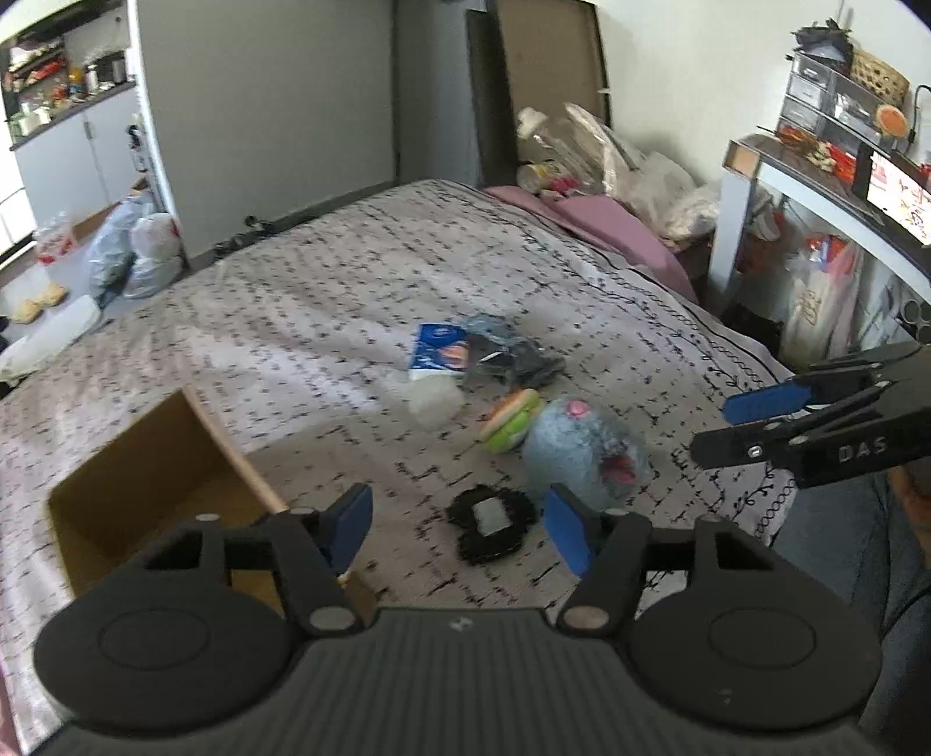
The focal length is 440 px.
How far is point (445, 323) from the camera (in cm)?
47.7
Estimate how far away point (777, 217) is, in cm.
60.6
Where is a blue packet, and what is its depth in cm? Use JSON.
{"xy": [437, 352], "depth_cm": 40.9}
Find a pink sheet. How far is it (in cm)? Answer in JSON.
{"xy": [617, 227], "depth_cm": 62.7}
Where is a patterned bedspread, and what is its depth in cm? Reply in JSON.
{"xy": [326, 326], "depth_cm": 46.8}
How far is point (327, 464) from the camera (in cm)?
34.0
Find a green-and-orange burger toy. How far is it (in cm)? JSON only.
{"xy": [512, 419], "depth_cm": 31.5}
